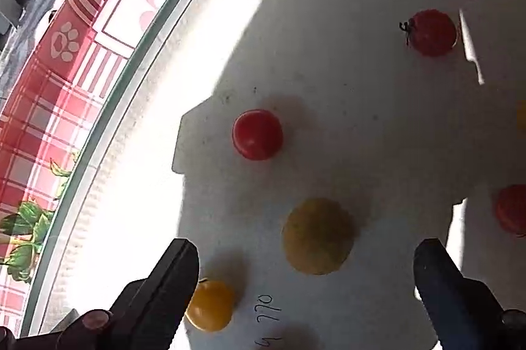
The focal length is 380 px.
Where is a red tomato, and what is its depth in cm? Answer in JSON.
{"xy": [256, 135], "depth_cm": 14.5}
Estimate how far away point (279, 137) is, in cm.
14.9
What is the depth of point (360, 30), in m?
0.17
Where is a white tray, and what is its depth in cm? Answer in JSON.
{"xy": [286, 14], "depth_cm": 18.1}
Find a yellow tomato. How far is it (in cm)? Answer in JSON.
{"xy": [211, 305], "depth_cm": 12.7}
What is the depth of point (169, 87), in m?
0.17
